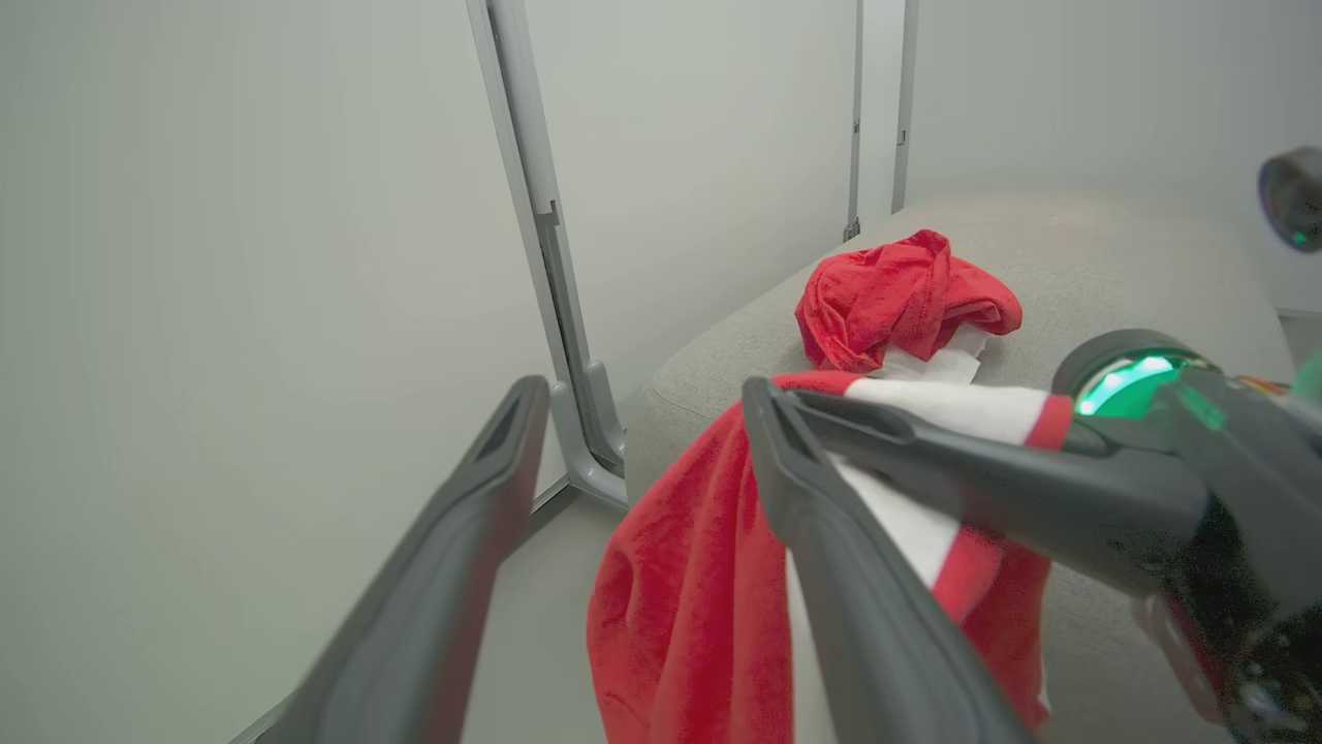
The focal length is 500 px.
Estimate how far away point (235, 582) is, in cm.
49.6
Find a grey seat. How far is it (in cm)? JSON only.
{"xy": [1112, 261], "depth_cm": 59.4}
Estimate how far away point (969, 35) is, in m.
1.05
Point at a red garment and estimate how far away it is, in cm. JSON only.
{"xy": [896, 292], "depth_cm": 41.7}
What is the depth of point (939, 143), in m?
1.18
